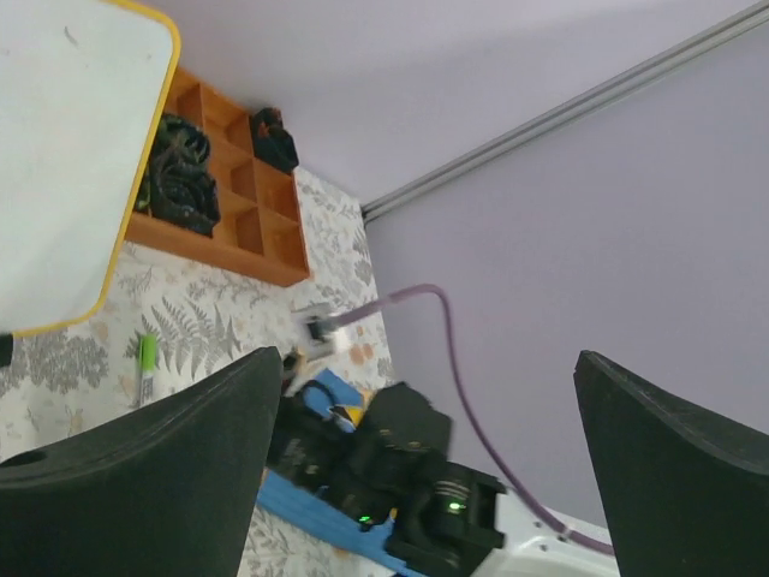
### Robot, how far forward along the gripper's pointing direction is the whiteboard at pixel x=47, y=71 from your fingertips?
23.0 cm from the fingertips.

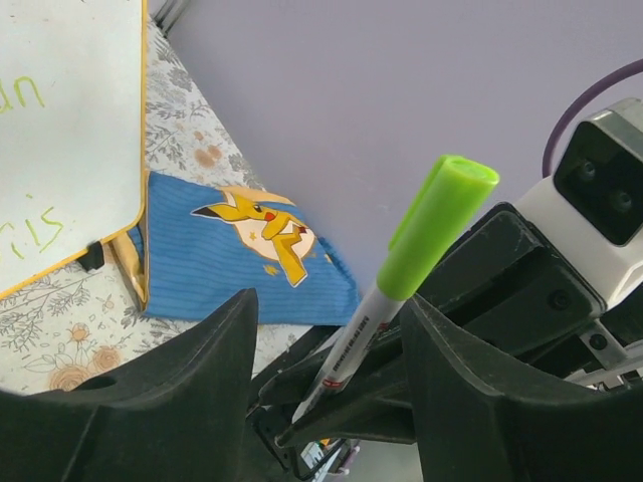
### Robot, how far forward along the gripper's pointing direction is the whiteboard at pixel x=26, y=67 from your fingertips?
23.4 cm from the fingertips.

